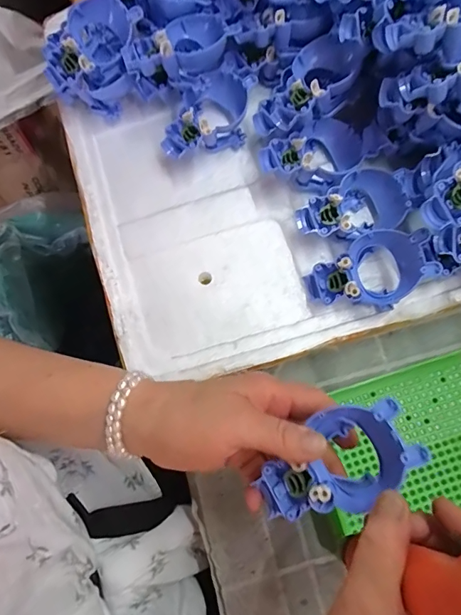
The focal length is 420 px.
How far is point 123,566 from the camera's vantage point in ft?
1.09

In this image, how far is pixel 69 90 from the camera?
0.41 metres

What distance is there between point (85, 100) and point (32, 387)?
297 millimetres

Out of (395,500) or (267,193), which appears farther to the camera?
(267,193)

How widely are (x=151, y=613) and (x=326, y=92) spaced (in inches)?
17.66

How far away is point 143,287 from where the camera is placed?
381 millimetres

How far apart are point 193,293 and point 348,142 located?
0.20m

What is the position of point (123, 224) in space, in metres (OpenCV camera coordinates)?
(-0.101, -0.078, 0.397)

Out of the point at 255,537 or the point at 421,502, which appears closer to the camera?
the point at 421,502

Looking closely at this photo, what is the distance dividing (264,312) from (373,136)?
185mm

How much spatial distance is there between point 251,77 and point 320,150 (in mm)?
91

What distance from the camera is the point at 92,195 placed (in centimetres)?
39.9

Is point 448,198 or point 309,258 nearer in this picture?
point 448,198

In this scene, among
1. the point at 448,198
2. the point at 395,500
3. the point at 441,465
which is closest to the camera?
the point at 395,500

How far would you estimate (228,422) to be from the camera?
0.24 m

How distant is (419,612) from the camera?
180mm

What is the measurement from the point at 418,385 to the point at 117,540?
0.938 feet

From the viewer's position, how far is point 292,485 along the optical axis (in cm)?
26.5

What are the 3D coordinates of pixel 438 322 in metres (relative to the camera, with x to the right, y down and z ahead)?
(0.195, 0.014, 0.396)

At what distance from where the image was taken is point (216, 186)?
40.0cm

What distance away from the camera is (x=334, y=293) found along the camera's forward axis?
35.8cm

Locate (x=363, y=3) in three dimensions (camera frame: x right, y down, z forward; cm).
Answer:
(10.9, -24.7, 34.3)

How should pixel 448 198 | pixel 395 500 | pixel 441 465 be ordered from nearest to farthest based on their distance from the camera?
pixel 395 500 → pixel 448 198 → pixel 441 465
